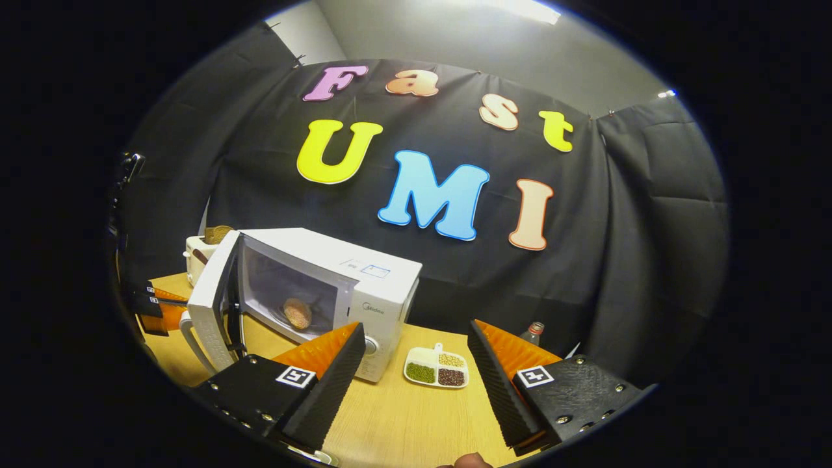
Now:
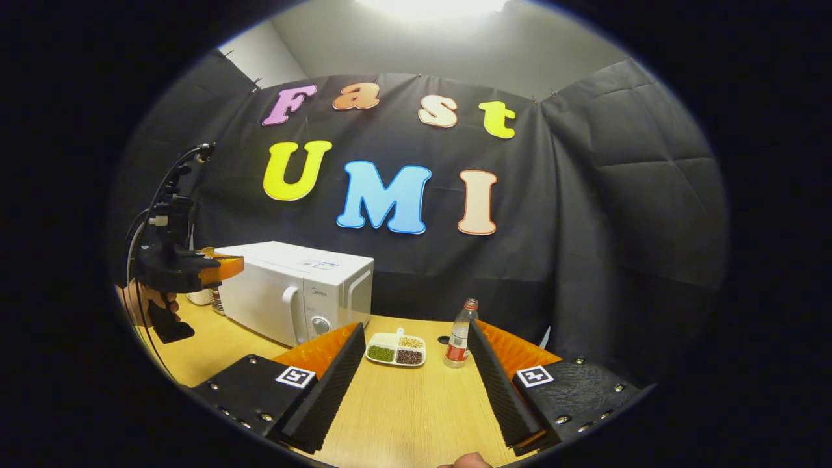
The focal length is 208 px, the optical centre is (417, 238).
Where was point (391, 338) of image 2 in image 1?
[430, 354]
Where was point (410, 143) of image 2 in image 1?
[468, 140]
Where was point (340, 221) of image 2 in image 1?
[383, 215]
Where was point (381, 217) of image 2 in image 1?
[429, 216]
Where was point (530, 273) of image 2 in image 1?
[572, 295]
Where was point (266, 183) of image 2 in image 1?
[300, 161]
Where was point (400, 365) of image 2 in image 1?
[442, 387]
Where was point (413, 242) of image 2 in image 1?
[460, 248]
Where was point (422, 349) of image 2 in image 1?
[464, 368]
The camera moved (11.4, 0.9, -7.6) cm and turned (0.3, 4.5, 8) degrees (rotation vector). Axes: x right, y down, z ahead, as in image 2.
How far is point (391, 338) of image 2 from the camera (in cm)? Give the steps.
Match in image 1: (430, 354)
Lens distortion: too large to triangulate
Estimated depth ≈ 52.6 cm
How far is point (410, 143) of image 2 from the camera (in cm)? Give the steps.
Match in image 1: (468, 140)
Lens distortion: too large to triangulate
Estimated depth ≈ 78.5 cm
